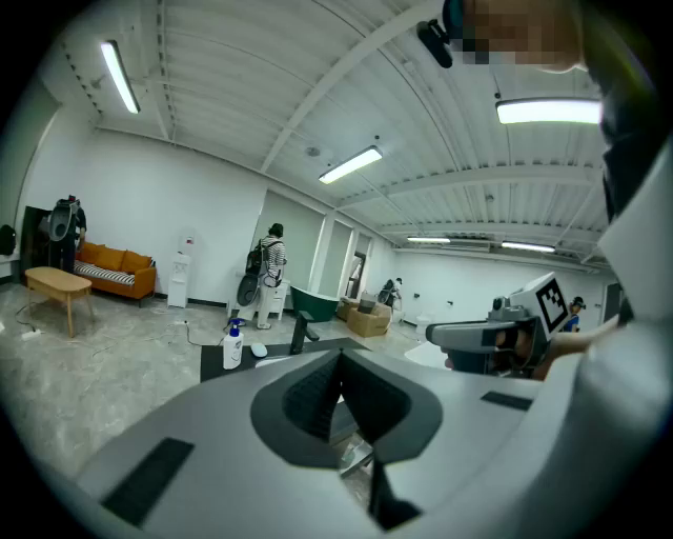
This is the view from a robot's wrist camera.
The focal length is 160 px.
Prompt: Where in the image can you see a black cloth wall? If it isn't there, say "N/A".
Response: N/A

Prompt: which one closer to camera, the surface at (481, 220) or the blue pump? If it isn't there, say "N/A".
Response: The blue pump.

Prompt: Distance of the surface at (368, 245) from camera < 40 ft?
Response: Yes.

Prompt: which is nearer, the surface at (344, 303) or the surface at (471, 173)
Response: The surface at (471, 173).

